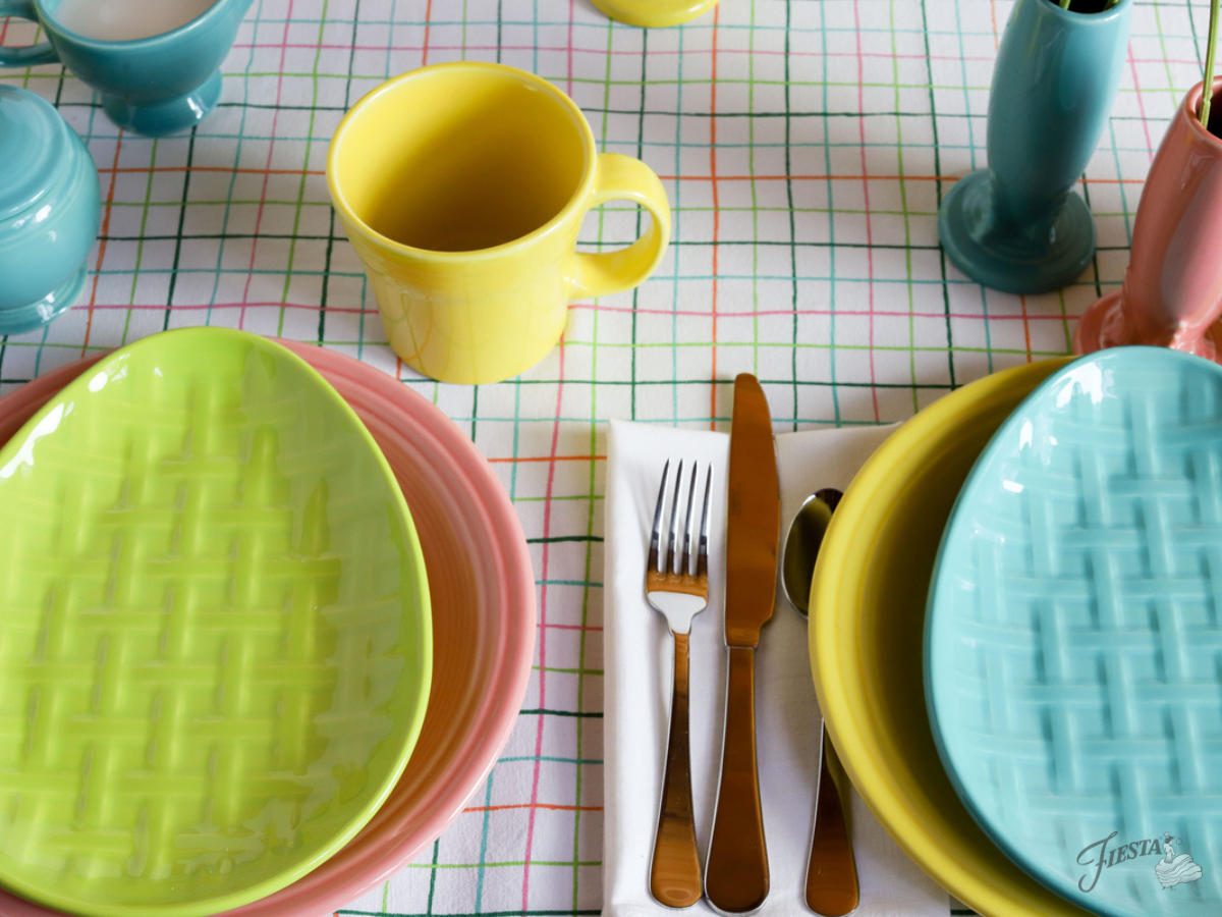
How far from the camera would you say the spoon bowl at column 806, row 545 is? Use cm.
47.0 centimeters
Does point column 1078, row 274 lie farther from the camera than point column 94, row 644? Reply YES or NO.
YES
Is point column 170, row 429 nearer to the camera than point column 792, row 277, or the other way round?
Point column 170, row 429
